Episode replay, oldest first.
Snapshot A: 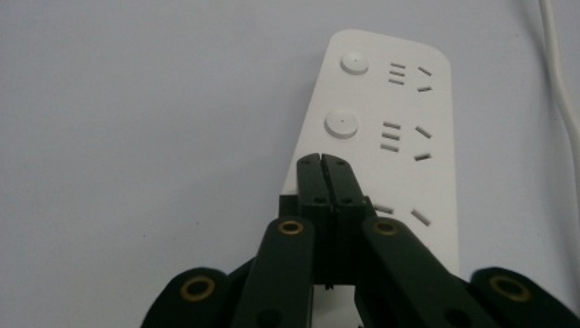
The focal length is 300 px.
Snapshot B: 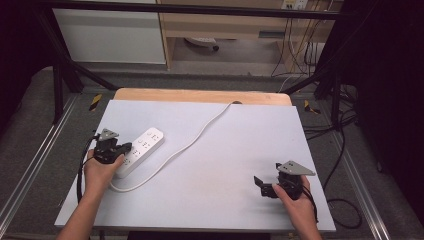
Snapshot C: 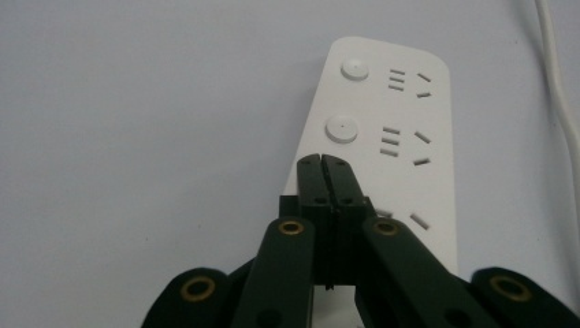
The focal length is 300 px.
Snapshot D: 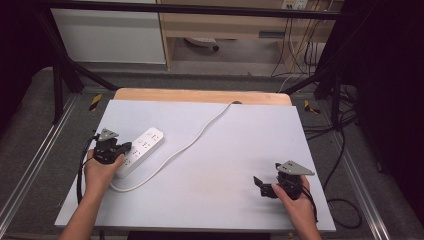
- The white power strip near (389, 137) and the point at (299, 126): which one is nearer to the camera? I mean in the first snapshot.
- the white power strip near (389, 137)
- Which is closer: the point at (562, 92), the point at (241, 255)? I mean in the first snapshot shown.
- the point at (241, 255)
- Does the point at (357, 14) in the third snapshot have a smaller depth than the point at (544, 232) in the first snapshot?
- no
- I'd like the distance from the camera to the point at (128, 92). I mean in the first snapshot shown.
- 175mm
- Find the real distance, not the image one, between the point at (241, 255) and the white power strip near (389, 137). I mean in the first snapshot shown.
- 82mm
